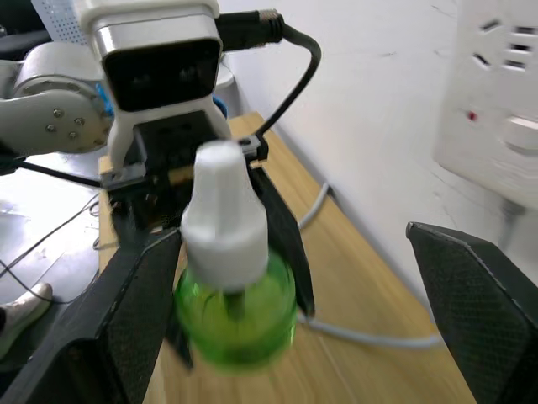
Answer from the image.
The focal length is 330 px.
If the screen darkens row by row starting at the bottom, which of the white cap at column 224, row 216 or the bottle at column 234, row 298 goes dark first?
Answer:
the bottle
Printing this photo line by line beginning at the top, would the bottle at column 234, row 298 start printing later than the white cap at column 224, row 216?
Answer:
yes
